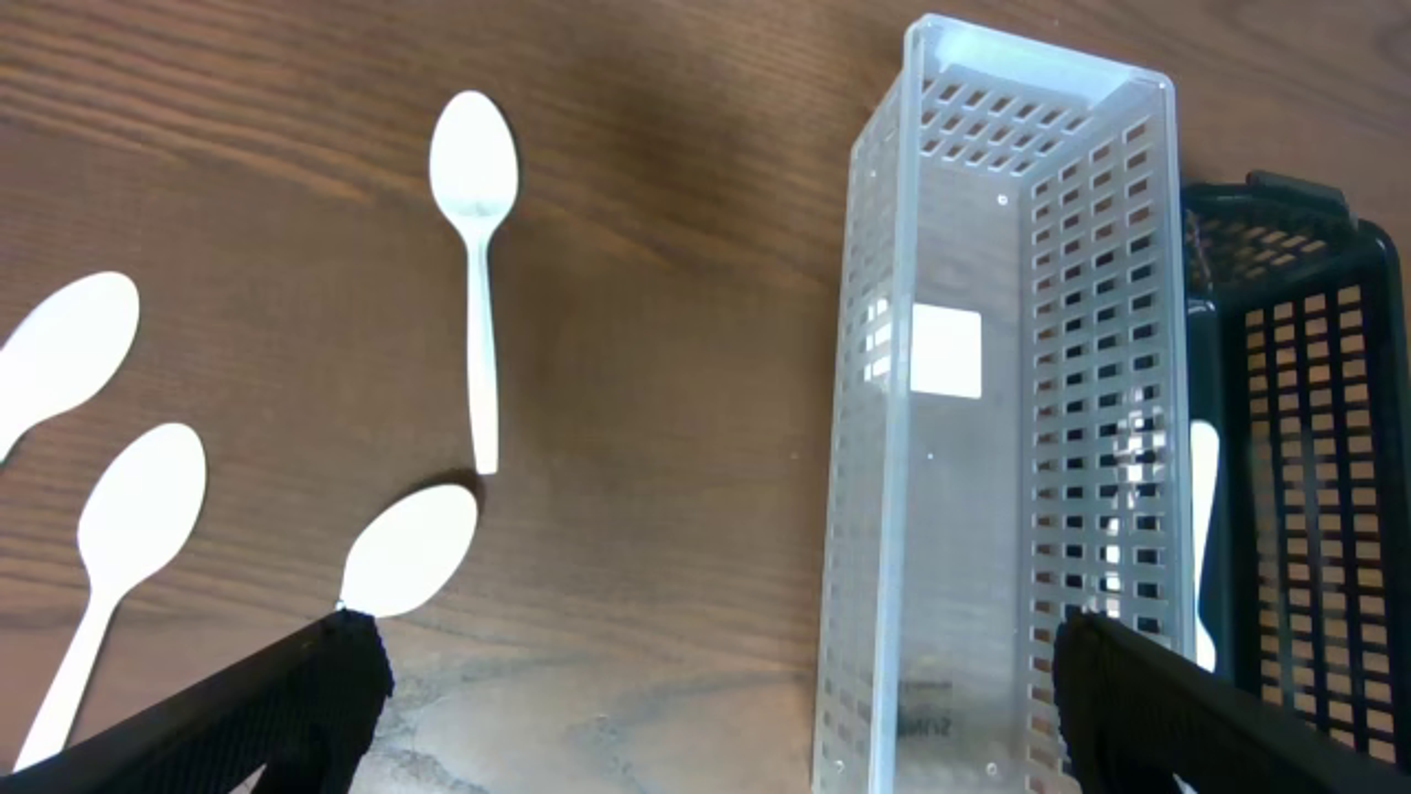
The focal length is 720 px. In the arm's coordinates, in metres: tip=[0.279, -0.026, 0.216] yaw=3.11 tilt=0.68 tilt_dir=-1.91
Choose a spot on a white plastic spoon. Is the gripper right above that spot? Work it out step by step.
White plastic spoon: at (67, 349)
Going straight down, the gripper lands at: (581, 567)
Error right in the picture ≈ -0.205 m
Error up in the picture ≈ 0.083 m
Picture right, in the arm's axes = (cos(yaw), sin(yaw)) = (cos(3.11), sin(3.11)) = (-1.000, 0.032)
Picture up, in the arm's axes = (-sin(yaw), cos(yaw)) = (-0.032, -1.000)
Move = error right * picture right + error up * picture up = -0.205 * (-1.000, 0.032) + 0.083 * (-0.032, -1.000) = (0.202, -0.090) m
New position = tip + move = (0.279, -0.026) + (0.202, -0.090) = (0.481, -0.116) m
Distance to move = sqrt(0.202^2 + (-0.090)^2) = 0.221 m
Lined up (within 0.02 m)? 0.221 >= 0.02, so no
